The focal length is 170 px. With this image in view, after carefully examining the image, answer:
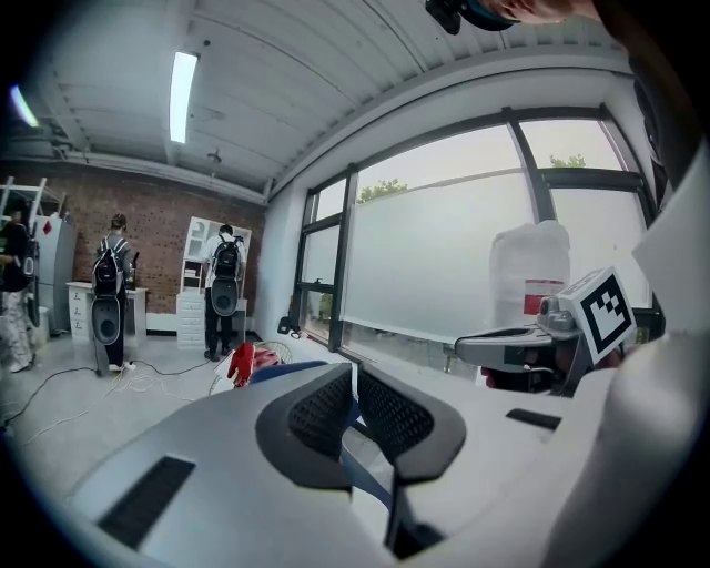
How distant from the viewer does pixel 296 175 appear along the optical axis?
8.138 feet

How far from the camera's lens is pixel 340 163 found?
200.4cm

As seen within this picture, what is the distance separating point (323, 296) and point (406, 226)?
143.6 cm

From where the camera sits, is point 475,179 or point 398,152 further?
point 398,152

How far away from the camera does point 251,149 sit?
197.4 cm

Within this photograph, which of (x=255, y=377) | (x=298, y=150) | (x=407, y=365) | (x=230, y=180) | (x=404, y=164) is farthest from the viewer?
(x=230, y=180)

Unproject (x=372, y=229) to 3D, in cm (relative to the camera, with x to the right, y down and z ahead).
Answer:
(20.0, -55.3, 176.5)

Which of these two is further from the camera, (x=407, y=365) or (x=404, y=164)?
(x=404, y=164)

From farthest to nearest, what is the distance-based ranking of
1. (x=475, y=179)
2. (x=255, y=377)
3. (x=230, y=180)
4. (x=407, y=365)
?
(x=230, y=180)
(x=407, y=365)
(x=475, y=179)
(x=255, y=377)

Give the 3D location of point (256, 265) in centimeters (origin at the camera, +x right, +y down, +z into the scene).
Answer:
(-199.0, -29.6, 316.9)

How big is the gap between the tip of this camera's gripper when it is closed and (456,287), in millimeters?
1305

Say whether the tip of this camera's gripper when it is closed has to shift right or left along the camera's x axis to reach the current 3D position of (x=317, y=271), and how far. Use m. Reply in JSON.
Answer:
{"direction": "left", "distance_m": 0.507}

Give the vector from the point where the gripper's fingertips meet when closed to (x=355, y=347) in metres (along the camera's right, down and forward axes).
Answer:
(0.013, 0.720, 1.725)

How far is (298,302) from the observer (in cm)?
255.6

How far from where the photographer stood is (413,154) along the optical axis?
150.4 cm

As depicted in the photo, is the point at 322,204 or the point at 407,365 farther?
the point at 322,204

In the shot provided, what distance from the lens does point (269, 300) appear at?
2.559 m

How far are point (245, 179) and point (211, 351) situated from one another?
3201 mm

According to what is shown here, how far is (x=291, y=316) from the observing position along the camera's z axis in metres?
2.461

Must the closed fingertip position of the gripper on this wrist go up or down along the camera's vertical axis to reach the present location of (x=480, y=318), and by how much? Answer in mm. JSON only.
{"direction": "down", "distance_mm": 226}

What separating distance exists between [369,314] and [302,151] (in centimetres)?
254.6

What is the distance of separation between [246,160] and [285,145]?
0.844 metres

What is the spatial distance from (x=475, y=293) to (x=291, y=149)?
9.671 feet

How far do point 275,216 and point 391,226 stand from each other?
2283 millimetres

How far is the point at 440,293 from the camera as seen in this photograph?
1.240 metres

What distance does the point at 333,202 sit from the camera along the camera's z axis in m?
2.384

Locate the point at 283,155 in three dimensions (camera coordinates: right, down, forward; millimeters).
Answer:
(-1125, -1995, 2217)
